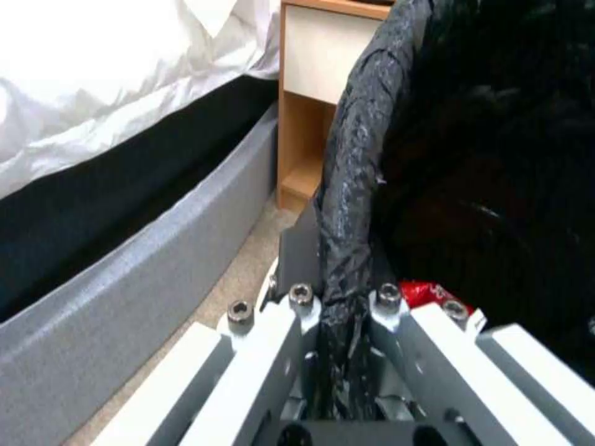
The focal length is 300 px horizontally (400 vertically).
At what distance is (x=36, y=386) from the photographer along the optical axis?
41.4cm

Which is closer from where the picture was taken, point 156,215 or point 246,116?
point 156,215

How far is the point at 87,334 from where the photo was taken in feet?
1.475

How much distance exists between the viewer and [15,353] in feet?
1.247

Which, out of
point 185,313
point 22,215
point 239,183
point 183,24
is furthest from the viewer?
point 239,183

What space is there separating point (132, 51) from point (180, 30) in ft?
0.280

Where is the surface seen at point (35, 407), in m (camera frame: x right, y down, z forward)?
(-0.369, 0.196, 0.420)

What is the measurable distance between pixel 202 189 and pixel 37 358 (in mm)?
323

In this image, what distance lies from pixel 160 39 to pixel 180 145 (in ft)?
0.583

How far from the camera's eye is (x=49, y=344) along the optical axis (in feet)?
1.339

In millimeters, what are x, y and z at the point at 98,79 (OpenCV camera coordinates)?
(-252, -136, 381)

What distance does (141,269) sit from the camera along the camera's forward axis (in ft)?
1.622

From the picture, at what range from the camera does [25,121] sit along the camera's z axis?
0.323 m

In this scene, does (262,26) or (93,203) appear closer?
(93,203)

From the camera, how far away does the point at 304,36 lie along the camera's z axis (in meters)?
0.686

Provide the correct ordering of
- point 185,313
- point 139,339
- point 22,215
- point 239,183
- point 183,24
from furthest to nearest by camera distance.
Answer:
point 239,183 > point 185,313 > point 139,339 > point 183,24 > point 22,215

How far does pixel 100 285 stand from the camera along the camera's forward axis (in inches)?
17.63

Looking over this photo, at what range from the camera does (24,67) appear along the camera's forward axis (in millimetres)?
311

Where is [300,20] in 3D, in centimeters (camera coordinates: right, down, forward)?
(0.7, -34.0, 67.6)

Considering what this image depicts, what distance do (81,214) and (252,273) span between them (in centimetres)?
38.0

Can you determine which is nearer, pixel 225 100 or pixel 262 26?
pixel 262 26

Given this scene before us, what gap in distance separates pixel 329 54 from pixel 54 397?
68.3 cm

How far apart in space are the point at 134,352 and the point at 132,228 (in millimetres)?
166
